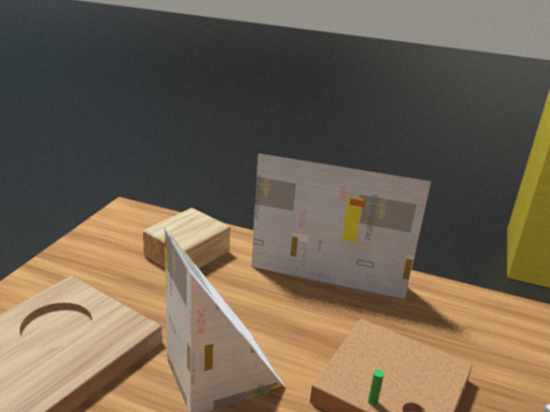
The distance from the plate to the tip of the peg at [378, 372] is 2.2 cm.
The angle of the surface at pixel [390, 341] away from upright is 90°.
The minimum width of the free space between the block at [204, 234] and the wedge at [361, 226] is 2.3 cm.
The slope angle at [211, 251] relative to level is 90°.
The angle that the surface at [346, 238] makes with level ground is 90°.
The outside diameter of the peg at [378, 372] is 0.6 cm.
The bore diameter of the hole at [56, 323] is 4.4 cm.
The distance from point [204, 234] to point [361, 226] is 12.1 cm.
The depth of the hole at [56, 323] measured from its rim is 0.5 cm.
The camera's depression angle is 28°.
